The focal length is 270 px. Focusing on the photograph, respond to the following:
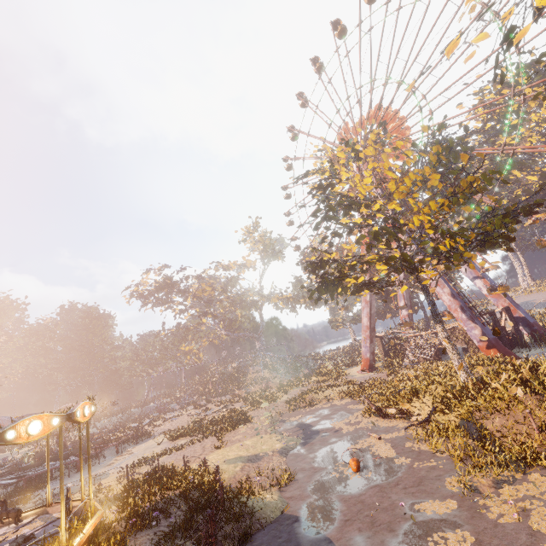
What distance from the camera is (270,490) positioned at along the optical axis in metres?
11.8

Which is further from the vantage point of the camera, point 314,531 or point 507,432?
point 507,432

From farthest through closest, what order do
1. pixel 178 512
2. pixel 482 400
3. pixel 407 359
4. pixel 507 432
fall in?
pixel 407 359 > pixel 482 400 > pixel 507 432 > pixel 178 512

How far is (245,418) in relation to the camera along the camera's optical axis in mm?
24062

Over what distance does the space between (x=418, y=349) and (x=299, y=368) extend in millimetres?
24884

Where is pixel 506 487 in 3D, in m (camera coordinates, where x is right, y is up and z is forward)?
(7.10, -6.53, 8.30)

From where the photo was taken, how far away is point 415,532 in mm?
7781

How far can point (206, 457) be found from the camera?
16.8 meters

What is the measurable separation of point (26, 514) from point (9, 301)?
89.3 m

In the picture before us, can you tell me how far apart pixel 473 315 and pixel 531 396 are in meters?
13.8

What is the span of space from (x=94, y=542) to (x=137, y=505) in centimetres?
210

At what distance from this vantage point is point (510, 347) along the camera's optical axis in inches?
956

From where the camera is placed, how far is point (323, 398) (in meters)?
26.5

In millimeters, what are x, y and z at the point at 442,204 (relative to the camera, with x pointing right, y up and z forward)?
(9174, 3720, 14789)

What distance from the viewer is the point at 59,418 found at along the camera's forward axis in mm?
8445

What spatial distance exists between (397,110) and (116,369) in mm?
76319

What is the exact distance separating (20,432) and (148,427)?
94.7 ft

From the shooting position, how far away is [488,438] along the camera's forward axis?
11.5 metres

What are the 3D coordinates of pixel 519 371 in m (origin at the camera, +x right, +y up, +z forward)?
(13.18, -5.28, 14.62)

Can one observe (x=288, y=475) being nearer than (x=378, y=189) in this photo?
Yes

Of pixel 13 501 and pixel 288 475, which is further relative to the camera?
pixel 13 501

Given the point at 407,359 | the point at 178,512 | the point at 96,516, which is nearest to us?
the point at 96,516

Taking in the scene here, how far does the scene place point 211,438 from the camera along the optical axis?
21109 mm
